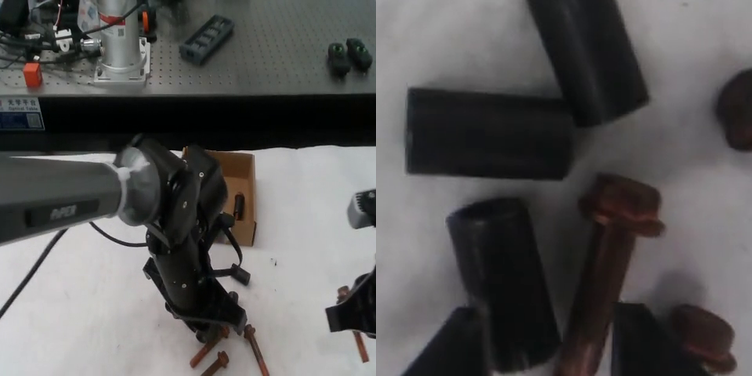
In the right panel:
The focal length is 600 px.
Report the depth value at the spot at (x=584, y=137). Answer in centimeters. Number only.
14.0
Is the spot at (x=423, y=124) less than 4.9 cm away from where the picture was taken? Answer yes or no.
no
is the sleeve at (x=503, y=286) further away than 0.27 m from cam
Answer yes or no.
no
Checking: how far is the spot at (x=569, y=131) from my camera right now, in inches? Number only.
4.9
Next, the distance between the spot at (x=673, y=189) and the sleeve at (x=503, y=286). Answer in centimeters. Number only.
5.1
